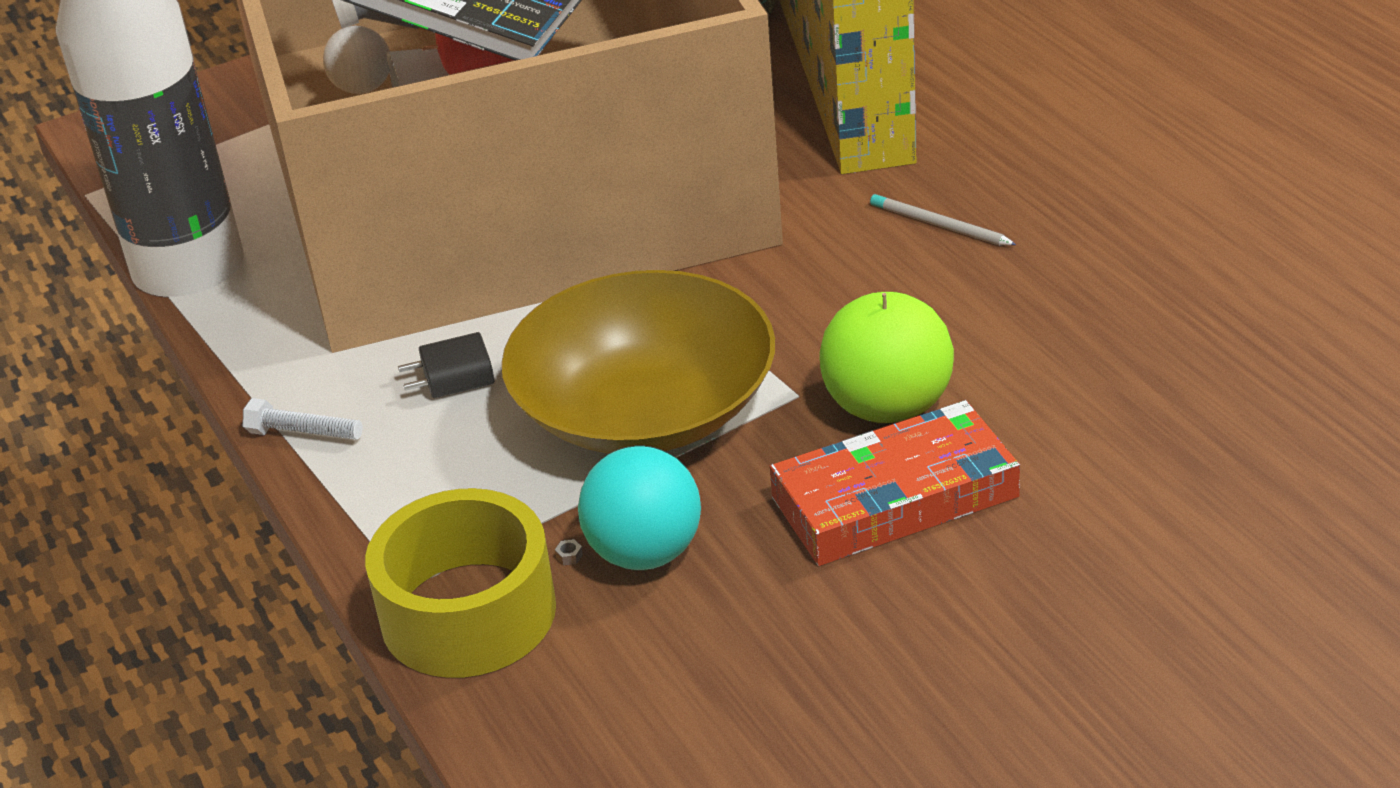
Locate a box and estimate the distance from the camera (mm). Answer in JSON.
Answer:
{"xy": [894, 482], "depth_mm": 1162}

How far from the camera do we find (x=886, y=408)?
1.206 m

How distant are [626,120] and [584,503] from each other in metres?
0.279

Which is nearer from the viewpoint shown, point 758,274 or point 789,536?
point 789,536

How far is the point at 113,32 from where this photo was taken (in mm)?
1279

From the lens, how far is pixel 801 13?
5.010ft

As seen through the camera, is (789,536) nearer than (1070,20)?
Yes

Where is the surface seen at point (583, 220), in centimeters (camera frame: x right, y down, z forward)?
(-7.3, -10.9, 133.2)

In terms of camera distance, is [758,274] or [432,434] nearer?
[432,434]

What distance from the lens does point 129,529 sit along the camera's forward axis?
2.339 meters

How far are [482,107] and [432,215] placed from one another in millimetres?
78

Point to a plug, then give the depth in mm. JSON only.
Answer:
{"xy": [452, 366], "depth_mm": 1282}

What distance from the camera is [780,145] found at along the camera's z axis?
148.3 cm

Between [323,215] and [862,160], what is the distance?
0.381m

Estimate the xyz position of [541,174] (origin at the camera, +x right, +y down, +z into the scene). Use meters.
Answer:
(-0.097, -0.135, 1.302)

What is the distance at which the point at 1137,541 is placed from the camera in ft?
3.764

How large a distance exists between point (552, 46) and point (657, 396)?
0.440m

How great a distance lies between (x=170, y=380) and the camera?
2.545m

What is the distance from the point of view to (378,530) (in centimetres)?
113.0
